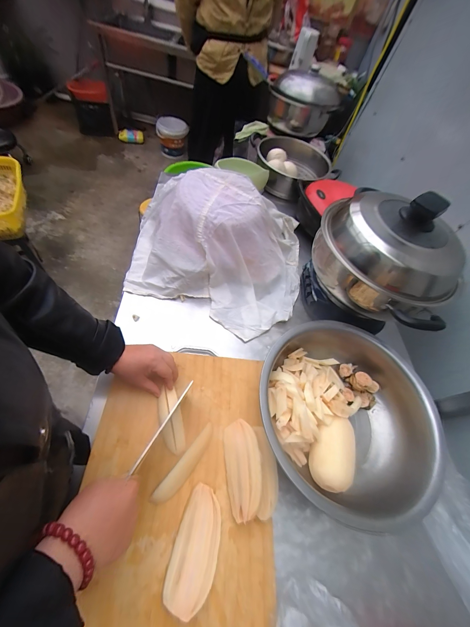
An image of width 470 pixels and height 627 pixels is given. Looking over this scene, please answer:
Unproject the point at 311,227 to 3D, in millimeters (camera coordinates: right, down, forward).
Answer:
(285, -323, 915)

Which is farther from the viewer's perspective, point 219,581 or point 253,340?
point 253,340

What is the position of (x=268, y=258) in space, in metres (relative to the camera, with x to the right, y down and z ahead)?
(0.097, -0.159, 0.711)

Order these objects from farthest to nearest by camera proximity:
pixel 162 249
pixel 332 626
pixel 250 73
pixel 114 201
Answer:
pixel 114 201, pixel 250 73, pixel 162 249, pixel 332 626

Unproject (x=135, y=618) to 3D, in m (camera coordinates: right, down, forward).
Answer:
(-0.139, 0.426, 0.342)

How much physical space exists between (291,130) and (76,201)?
1.648 metres

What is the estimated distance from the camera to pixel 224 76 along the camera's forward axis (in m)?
1.452

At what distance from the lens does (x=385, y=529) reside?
36.7 cm

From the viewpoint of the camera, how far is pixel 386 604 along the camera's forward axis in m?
0.402

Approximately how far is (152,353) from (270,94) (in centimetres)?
135.9

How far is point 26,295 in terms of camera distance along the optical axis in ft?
1.118

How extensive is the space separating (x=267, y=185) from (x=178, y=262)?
23.31 inches

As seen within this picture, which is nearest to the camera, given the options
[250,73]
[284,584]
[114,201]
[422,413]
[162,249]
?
[284,584]

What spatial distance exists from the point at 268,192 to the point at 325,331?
2.330 feet

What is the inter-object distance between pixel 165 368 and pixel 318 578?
432 millimetres

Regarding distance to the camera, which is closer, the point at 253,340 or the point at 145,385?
the point at 145,385

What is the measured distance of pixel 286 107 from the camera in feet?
3.547

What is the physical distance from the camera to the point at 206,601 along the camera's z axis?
35.4 cm

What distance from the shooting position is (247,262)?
0.675 meters

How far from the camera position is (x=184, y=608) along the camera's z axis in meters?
0.336

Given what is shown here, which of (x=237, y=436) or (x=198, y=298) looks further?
(x=198, y=298)

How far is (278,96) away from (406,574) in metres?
1.664

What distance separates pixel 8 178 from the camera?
1.175 meters
